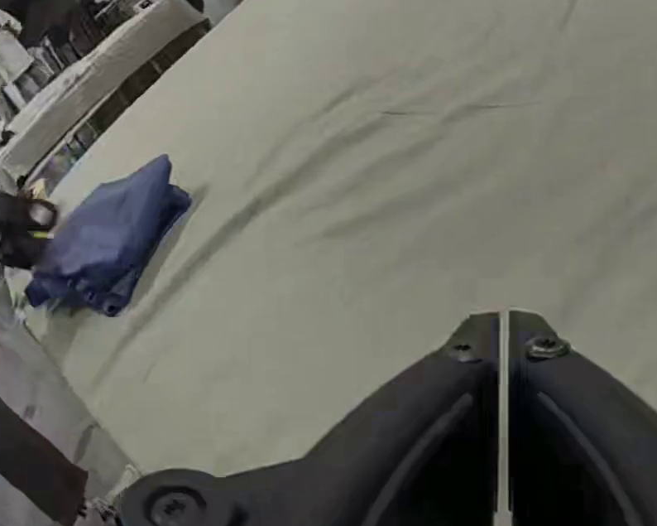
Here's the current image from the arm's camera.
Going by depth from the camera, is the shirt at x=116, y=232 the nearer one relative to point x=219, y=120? yes
